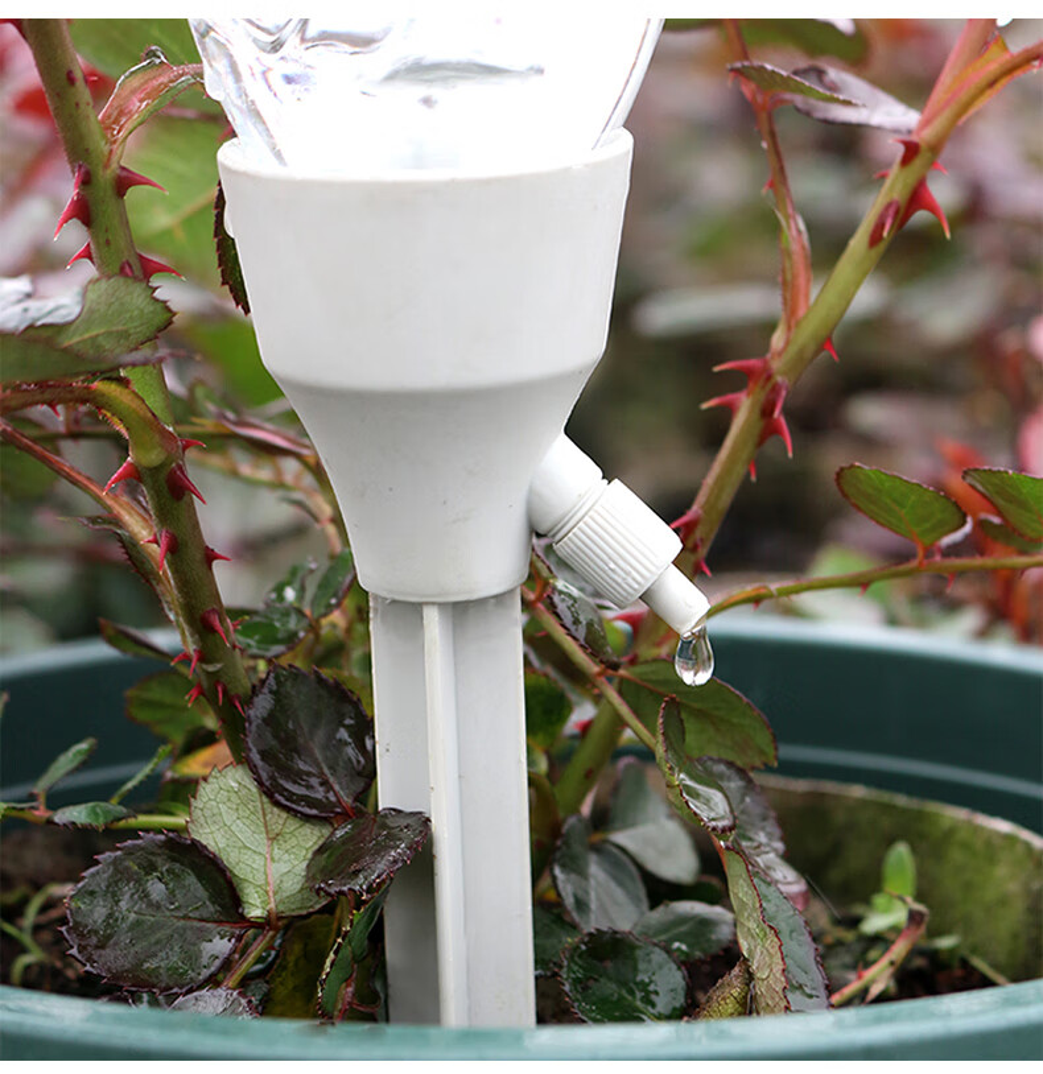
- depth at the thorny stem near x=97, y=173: 0.23 m
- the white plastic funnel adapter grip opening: 0.04 m
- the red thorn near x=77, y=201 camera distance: 0.23 m
